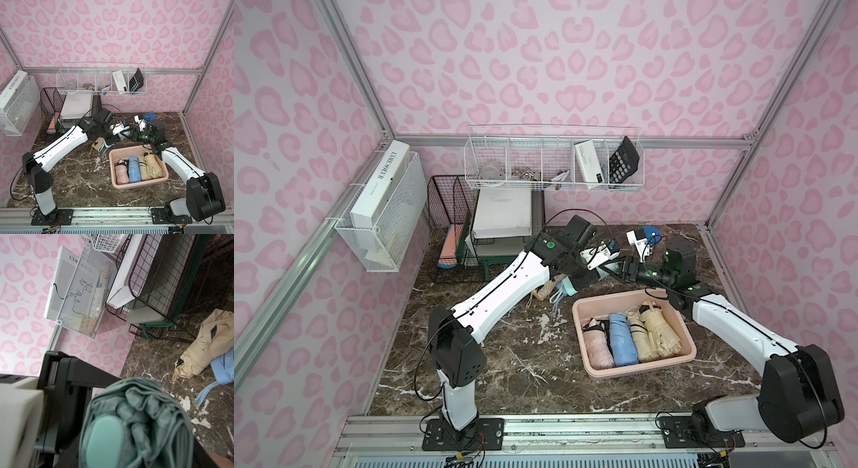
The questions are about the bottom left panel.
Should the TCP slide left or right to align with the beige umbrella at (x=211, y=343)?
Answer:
right
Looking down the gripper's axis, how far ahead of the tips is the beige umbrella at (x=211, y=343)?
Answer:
18.1 cm
